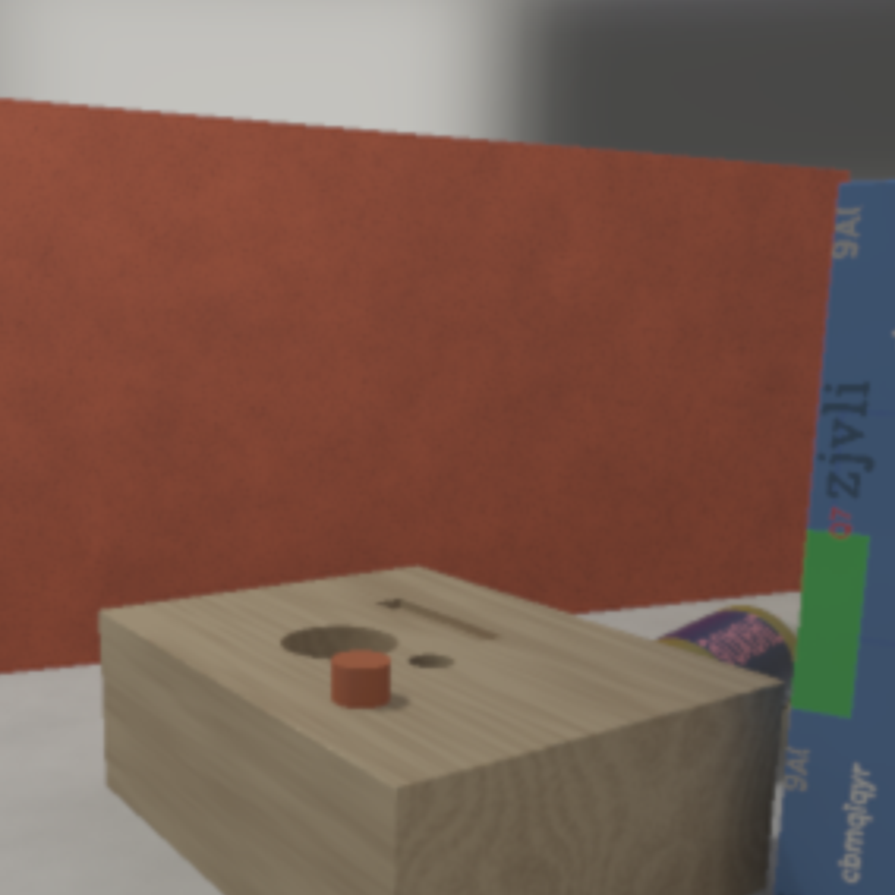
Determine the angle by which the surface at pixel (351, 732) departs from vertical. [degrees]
Roughly 90 degrees

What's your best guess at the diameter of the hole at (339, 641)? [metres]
Roughly 0.045 metres

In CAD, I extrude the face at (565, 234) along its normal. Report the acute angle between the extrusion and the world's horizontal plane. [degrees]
Roughly 0 degrees

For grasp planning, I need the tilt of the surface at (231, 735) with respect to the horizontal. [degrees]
Roughly 90 degrees

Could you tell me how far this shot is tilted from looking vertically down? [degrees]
Roughly 84 degrees

